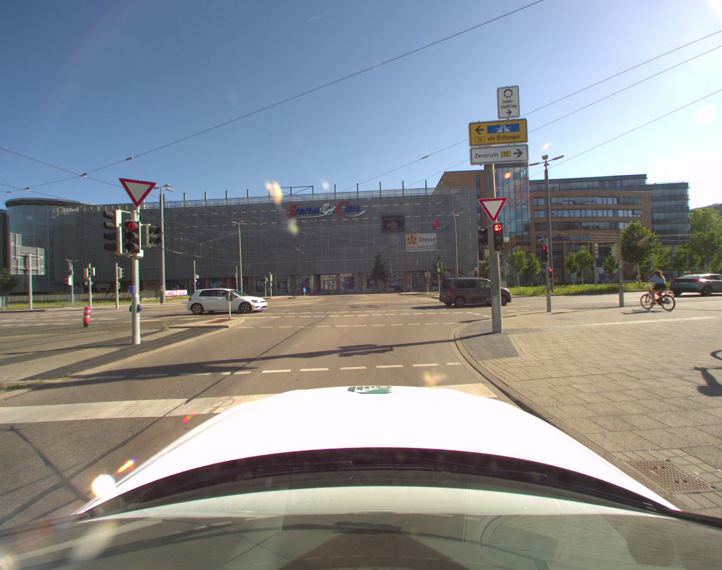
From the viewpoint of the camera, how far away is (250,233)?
210 feet

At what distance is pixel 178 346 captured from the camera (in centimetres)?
691

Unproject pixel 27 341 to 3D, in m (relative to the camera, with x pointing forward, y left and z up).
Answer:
(8.03, 10.06, -1.69)

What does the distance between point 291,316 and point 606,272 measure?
84.0m

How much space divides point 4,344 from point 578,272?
86.5 metres

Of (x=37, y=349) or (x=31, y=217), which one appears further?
(x=31, y=217)

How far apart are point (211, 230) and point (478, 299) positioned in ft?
219

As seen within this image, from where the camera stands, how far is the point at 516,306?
1601cm

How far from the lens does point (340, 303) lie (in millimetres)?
21669

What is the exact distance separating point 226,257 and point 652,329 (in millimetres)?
70998

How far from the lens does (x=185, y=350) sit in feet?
20.8

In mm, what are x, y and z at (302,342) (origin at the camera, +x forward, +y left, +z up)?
(7292, 1713, -1572)

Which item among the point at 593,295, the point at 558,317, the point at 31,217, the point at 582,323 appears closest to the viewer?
the point at 582,323

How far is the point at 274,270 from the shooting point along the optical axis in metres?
64.2

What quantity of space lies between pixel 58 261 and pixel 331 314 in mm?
91690

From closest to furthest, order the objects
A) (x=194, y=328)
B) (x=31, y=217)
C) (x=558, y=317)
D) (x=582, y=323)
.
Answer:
(x=582, y=323), (x=194, y=328), (x=558, y=317), (x=31, y=217)

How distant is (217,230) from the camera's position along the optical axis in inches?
2546

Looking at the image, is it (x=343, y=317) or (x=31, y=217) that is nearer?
(x=343, y=317)

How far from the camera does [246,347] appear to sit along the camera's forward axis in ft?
22.1

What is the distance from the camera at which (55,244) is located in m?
67.0

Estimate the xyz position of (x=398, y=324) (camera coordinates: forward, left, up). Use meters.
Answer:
(10.22, -1.24, -1.54)

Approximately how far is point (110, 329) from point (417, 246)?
5716 cm

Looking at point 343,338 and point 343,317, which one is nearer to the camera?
point 343,338
